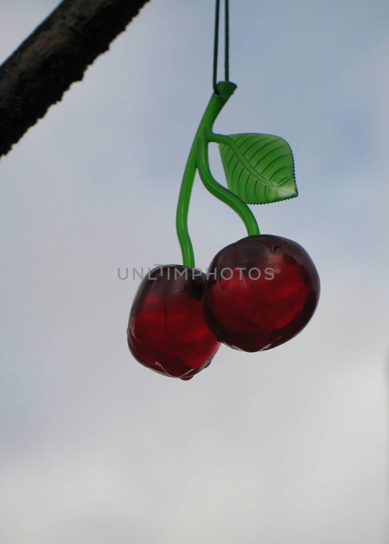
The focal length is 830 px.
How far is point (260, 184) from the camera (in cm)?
26.1
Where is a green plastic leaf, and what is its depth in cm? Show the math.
Position in the image: (259, 167)
Edges: (223, 138), (296, 196)
Span in the image = √((296 − 223)² + (196 − 138)²) = 93 px
Physical span ≈ 2.9 cm
Distance from the camera = focal length × physical span ÷ span in the image = 830 × 2.9 ÷ 93 = 25.9 cm
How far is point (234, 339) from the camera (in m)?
0.222
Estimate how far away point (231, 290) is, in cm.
21.9
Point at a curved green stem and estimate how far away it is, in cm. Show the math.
Position in the image: (206, 175)
Edges: (193, 267), (219, 83)
Span in the image = √((219 − 193)² + (267 − 83)²) = 186 px
Physical span ≈ 5.7 cm
Distance from the camera = focal length × physical span ÷ span in the image = 830 × 5.7 ÷ 186 = 25.4 cm
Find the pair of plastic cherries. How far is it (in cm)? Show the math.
Position in the image: (223, 304)
Edges: (128, 342), (316, 270)
Span in the image = √((316 − 128)² + (342 − 270)²) = 201 px
Physical span ≈ 5.4 cm
Distance from the camera = focal length × physical span ÷ span in the image = 830 × 5.4 ÷ 201 = 22.3 cm
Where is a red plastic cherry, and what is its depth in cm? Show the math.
Position in the image: (260, 292)
Edges: (215, 336), (303, 250)
Span in the image = √((303 − 215)² + (336 − 250)²) = 123 px
Physical span ≈ 3.3 cm
Distance from the camera = focal length × physical span ÷ span in the image = 830 × 3.3 ÷ 123 = 22.3 cm
